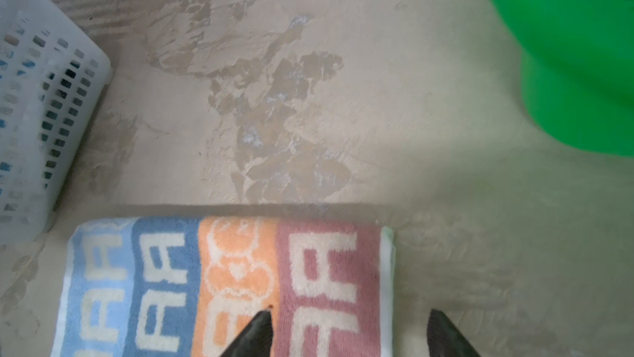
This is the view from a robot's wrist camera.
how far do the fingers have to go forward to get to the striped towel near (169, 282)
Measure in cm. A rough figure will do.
7
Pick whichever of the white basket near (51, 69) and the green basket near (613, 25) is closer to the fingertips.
green basket
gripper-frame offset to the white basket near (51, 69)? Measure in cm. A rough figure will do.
left: 28, up: 7, forward: 20
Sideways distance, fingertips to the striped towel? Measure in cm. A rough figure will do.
left: 13
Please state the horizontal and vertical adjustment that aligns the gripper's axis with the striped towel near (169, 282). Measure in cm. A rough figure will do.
left: 13, down: 5
